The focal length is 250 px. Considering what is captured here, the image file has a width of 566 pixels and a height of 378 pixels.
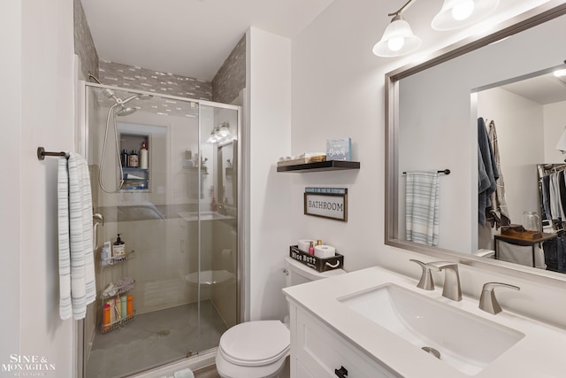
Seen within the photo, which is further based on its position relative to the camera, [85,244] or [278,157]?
[278,157]

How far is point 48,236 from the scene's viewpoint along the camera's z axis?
1085mm

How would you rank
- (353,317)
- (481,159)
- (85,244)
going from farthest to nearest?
(85,244) → (481,159) → (353,317)

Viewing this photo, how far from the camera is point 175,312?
2051 mm

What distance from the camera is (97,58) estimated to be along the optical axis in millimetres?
2336

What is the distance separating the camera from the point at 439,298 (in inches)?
36.4

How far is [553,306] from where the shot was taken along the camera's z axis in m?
0.76

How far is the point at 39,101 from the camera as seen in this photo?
98 centimetres

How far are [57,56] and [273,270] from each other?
71.3 inches

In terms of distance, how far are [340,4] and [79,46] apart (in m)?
1.67

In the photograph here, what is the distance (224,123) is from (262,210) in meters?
0.78

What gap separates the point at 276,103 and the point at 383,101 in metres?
0.94

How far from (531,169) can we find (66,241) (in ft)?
5.91

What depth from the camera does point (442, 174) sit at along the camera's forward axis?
1083 mm

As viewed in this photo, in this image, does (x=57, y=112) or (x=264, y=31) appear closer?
(x=57, y=112)

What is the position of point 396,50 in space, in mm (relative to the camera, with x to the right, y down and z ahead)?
(475, -581, 1050)

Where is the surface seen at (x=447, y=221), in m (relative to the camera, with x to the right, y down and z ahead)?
(0.70, 0.14, 1.06)

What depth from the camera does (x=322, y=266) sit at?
1.47 metres

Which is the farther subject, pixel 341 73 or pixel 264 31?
pixel 264 31

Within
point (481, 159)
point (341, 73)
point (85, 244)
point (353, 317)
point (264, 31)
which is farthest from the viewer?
point (264, 31)

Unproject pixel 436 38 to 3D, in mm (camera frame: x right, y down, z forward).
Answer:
(652, -638, 1065)

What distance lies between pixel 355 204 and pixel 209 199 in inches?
46.0

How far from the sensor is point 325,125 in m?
1.69
